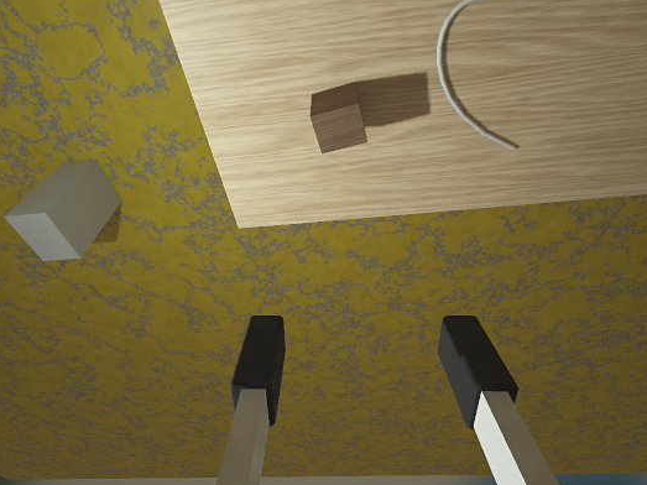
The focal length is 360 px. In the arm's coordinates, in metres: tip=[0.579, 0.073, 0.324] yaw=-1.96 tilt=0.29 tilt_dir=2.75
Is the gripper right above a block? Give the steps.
Block: at (338, 118)
Spot straight below the gripper: (335, 39)
Offset right in the image: about 0.002 m
Offset up in the image: about -0.058 m
Image right, in the arm's axes = (cos(yaw), sin(yaw)) = (cos(-1.96), sin(-1.96)) = (-0.379, -0.925)
Image up, in the arm's axes = (-sin(yaw), cos(yaw)) = (0.925, -0.379)
Move = offset right * image right + offset up * image up = 0.002 * (-0.379, -0.925) + (-0.058) * (0.925, -0.379) = (-0.054, 0.020) m
Goal = tip + move = (0.579, 0.073) + (-0.054, 0.020) = (0.525, 0.093) m
Distance to move = sqrt((-0.054)^2 + 0.020^2) = 0.058 m
Lined up (within 0.02 m)? 0.058 >= 0.02, so no
